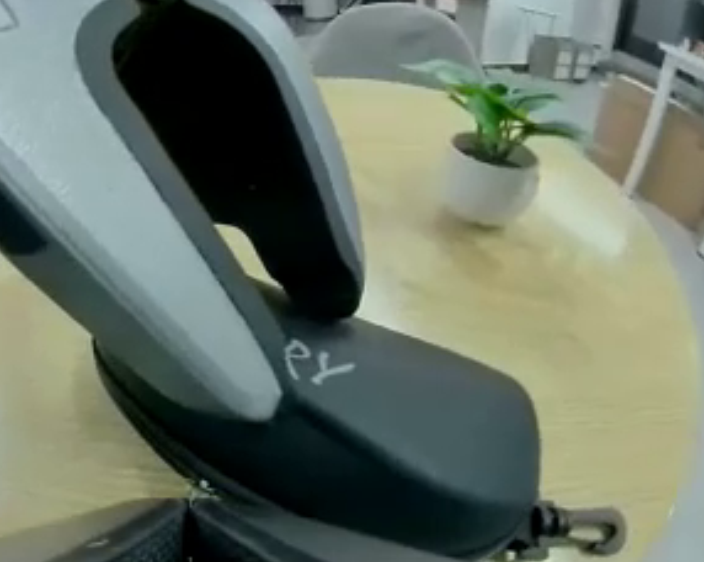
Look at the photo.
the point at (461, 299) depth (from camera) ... 0.21 meters.
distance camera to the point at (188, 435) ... 0.10 meters.
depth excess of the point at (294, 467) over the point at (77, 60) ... 0.03 meters.
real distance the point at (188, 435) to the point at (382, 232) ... 0.18 meters.
